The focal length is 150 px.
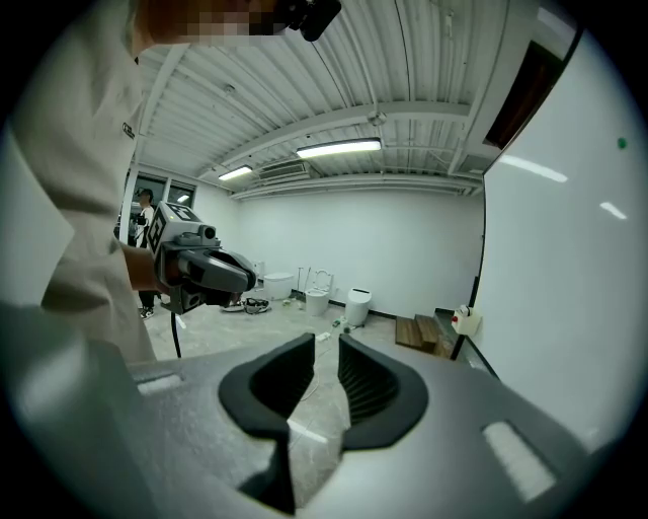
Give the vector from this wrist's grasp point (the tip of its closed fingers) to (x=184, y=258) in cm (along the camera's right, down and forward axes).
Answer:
(-16.7, -5.3, 4.4)

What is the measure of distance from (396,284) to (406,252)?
62.3cm

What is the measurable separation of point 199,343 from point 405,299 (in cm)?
323.9

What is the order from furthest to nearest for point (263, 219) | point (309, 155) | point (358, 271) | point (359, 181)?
1. point (263, 219)
2. point (358, 271)
3. point (359, 181)
4. point (309, 155)

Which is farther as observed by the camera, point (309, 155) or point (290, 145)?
point (290, 145)

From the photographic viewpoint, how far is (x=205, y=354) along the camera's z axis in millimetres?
1170

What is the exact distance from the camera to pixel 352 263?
10.056 ft

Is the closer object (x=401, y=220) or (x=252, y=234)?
(x=401, y=220)

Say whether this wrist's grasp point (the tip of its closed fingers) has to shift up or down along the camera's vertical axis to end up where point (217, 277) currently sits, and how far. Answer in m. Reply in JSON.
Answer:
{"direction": "up", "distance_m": 0.032}

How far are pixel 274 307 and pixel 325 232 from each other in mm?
1862

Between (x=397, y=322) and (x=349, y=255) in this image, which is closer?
(x=397, y=322)

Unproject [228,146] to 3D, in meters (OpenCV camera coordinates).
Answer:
(-1.840, -2.146, 2.231)

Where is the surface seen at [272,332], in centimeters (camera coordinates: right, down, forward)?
(-69.4, 99.3, 186.8)

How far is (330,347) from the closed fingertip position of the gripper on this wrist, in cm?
193.8

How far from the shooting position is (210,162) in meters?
2.750

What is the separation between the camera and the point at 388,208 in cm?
278.5

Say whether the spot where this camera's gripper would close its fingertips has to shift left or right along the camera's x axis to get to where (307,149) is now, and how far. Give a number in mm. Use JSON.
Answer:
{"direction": "left", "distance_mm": 236}

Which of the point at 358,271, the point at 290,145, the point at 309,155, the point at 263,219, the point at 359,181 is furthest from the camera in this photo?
the point at 263,219

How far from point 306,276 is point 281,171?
93.22 inches

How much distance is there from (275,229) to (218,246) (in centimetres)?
391.8

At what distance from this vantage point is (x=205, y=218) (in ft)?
12.074

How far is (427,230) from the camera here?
2494 mm

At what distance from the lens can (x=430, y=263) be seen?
8.110 feet

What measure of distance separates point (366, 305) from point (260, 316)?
5.585ft

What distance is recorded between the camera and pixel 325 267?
3.301 metres

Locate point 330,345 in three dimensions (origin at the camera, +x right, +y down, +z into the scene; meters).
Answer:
(0.074, 1.093, 1.780)

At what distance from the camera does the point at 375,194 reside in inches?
113.62
